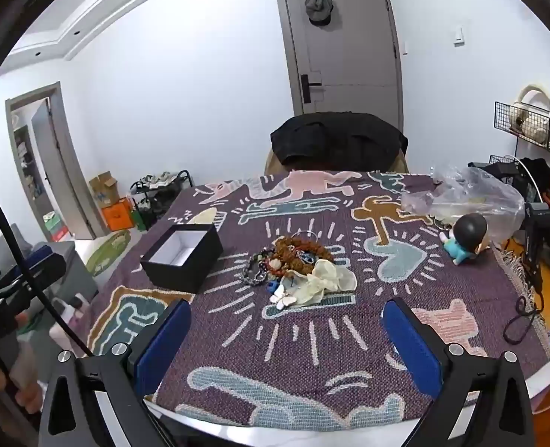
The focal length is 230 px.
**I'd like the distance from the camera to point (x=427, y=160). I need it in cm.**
124.7

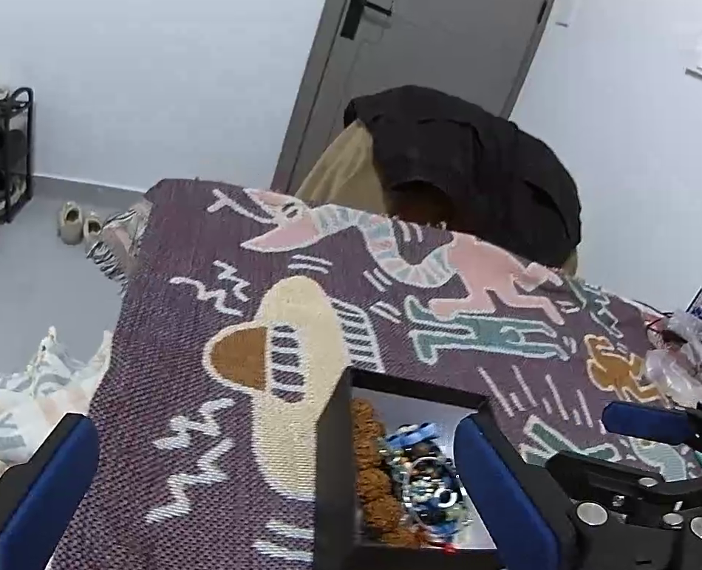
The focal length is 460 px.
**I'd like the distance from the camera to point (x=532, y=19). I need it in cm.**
154.4

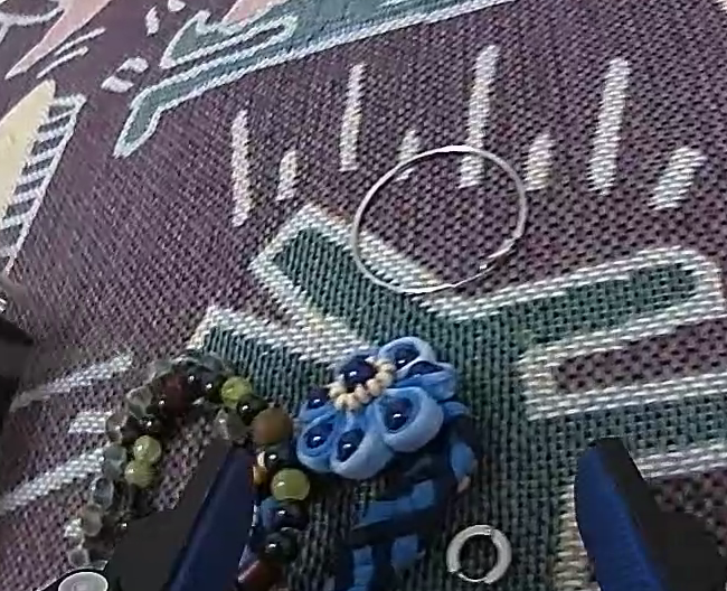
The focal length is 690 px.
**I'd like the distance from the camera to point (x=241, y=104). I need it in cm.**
25.8

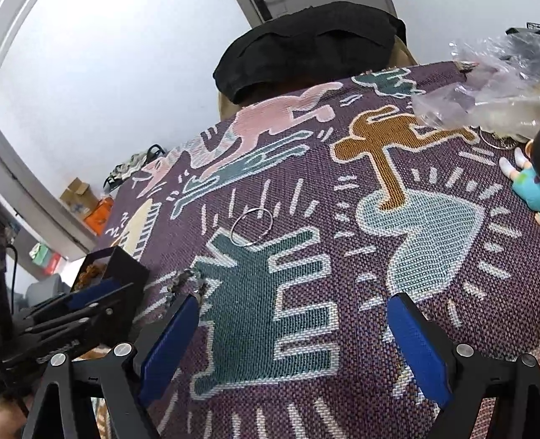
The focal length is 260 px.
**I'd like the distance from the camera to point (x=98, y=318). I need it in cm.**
14.0

